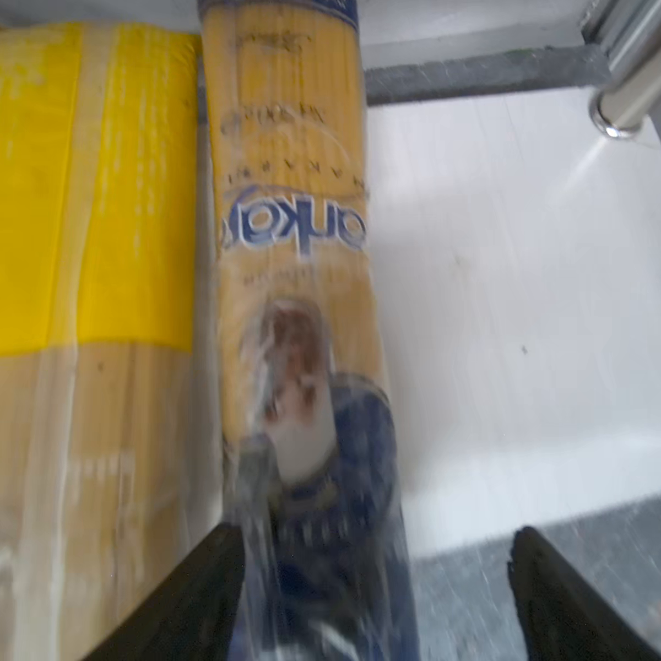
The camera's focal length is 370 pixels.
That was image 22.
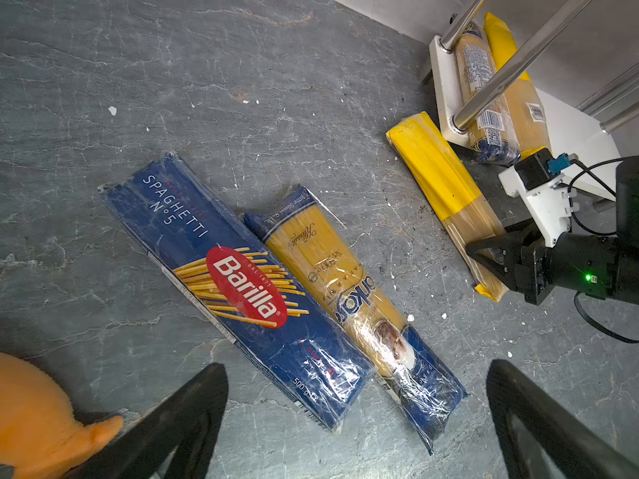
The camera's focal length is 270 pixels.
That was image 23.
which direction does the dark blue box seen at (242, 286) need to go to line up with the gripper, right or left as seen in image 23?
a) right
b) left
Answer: a) right
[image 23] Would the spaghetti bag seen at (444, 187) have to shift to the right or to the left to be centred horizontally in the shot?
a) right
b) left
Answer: b) left
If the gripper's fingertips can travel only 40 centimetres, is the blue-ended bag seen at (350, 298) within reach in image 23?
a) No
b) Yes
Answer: b) Yes
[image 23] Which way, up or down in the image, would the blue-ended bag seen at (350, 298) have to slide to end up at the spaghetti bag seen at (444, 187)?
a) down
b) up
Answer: b) up
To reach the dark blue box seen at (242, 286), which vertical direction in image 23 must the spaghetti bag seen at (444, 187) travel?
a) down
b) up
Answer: a) down
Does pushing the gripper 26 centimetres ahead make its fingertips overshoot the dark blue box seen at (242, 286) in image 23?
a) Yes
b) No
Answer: a) Yes
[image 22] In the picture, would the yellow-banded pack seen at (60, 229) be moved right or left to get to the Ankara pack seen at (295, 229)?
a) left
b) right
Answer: b) right
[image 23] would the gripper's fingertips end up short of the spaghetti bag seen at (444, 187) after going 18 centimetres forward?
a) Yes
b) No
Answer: a) Yes
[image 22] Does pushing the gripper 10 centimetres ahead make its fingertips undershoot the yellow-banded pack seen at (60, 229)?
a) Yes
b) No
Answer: b) No
